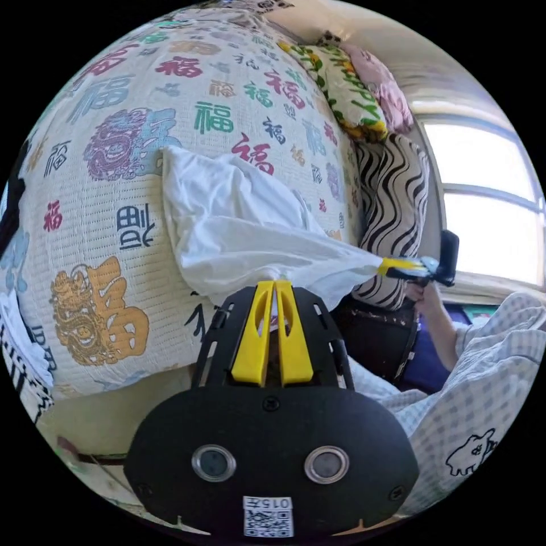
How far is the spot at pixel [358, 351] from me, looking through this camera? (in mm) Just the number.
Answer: 821
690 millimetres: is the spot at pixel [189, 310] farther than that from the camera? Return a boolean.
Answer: false
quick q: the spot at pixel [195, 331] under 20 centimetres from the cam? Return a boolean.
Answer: false
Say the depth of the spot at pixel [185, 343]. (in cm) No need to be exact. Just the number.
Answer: 28
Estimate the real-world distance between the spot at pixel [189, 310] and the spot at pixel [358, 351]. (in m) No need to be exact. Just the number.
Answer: 0.93
